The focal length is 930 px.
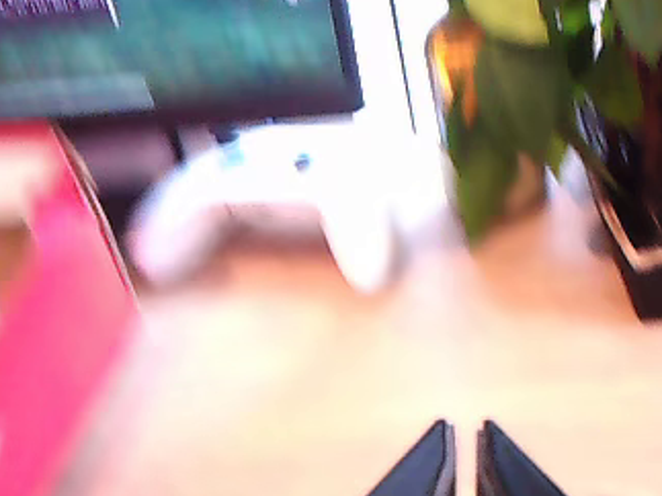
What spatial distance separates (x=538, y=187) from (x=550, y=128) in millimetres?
132

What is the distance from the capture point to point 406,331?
0.47 m

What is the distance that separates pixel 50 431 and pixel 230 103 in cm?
16.5

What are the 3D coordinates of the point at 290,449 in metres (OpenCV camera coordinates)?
(-0.018, 0.090, 0.421)

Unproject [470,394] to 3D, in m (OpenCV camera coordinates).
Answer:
(0.064, 0.068, 0.424)

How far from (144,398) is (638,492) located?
24.2 centimetres

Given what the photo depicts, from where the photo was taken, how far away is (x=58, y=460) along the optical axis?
1.430 ft

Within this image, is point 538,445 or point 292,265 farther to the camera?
point 292,265

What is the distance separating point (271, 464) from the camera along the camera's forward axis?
1.367 feet

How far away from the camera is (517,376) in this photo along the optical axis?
0.43 metres

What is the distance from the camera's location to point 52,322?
430mm

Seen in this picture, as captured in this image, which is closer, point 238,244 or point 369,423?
point 369,423

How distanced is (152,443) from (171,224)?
0.479 feet

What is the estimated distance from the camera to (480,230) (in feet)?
1.70

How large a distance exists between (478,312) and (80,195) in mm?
201

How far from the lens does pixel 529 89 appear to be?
0.40 meters

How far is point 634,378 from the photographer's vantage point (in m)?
0.41

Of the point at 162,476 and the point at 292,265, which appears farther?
the point at 292,265

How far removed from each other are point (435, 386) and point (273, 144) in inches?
7.98

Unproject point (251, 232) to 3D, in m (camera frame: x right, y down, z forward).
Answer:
(-0.049, -0.010, 0.586)

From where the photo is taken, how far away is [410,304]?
1.611ft
